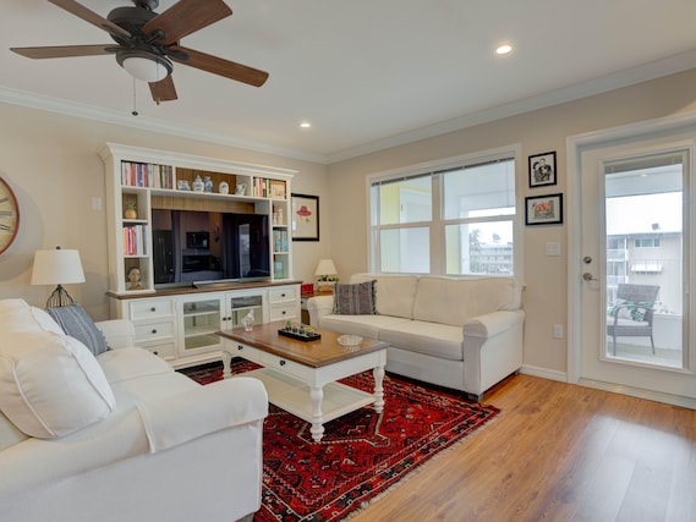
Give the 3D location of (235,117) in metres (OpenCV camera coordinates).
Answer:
(-1.10, -1.40, 3.78)

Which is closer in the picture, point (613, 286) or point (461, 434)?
point (461, 434)

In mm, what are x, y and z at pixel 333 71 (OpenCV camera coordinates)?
(-104, -1399, 2820)

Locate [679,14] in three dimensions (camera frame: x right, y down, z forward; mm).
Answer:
(1903, -1417, 2122)

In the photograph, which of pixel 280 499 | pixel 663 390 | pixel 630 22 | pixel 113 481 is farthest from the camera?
pixel 663 390

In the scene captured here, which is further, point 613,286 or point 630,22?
point 613,286

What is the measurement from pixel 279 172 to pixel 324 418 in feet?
9.60

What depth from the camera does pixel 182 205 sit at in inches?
160

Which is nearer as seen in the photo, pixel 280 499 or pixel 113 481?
pixel 113 481

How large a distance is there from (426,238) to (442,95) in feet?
5.19

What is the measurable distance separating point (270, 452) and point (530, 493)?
54.4 inches

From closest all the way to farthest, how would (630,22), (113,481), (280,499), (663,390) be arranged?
(113,481) < (280,499) < (630,22) < (663,390)

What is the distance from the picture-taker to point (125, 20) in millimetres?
1930

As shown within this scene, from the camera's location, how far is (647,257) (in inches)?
111

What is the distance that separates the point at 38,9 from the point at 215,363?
3.10m

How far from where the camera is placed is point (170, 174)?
3.68m

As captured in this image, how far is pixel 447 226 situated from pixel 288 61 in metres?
2.31

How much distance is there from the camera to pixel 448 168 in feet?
13.1

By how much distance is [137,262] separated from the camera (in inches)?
149

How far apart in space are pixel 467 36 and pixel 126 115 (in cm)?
312

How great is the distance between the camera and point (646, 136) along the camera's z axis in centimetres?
280

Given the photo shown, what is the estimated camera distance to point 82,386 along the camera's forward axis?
3.92 ft

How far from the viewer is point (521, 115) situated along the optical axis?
3431mm
